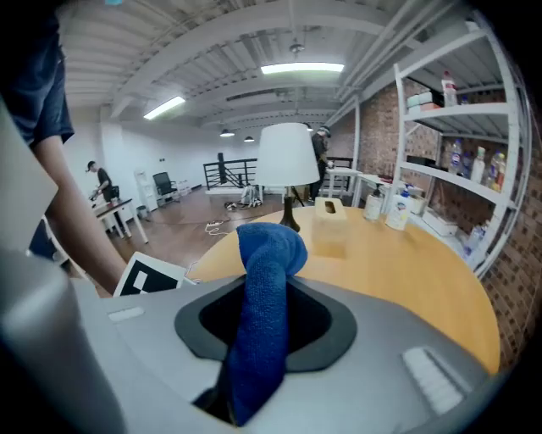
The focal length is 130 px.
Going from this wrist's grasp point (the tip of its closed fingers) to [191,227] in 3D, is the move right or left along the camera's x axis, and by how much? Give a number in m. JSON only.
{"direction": "left", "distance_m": 1.291}

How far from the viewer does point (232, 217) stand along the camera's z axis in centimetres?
221.7

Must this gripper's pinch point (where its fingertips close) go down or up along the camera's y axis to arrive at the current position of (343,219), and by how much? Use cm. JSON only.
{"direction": "up", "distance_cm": 3.4}

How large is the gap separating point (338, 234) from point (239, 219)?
1.87 m

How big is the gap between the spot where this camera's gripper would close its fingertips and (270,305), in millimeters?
33

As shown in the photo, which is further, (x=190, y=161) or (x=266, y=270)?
(x=190, y=161)

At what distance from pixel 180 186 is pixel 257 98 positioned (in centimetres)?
347.5

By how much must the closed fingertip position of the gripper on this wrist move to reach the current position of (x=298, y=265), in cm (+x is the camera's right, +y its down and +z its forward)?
(3.4, -0.4, 0.6)

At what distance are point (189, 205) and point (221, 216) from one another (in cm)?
132.1

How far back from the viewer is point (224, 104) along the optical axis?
294.1 cm

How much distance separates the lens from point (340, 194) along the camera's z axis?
9.125 ft

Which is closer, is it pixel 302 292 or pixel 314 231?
pixel 302 292

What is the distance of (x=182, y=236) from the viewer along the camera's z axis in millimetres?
1721

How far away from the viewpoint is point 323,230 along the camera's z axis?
40.4 centimetres

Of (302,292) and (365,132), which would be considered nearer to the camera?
(302,292)

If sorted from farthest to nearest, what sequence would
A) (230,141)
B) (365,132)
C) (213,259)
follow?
(230,141) > (365,132) > (213,259)

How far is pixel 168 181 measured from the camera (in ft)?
10.27

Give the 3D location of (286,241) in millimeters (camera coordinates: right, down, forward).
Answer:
(14, 23, 103)

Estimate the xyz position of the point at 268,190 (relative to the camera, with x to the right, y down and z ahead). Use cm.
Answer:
(-1.3, -58.2, 322.1)

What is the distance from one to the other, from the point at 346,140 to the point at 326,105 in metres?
1.33

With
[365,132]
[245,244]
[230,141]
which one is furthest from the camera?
[230,141]

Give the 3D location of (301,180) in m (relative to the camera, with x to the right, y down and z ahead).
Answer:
(0.088, -0.087, 0.335)

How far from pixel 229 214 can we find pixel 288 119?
4.00 metres

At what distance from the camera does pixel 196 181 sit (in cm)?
417.5

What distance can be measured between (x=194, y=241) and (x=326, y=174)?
2.54 meters

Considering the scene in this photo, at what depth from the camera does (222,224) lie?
6.653 ft

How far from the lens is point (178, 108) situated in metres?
2.46
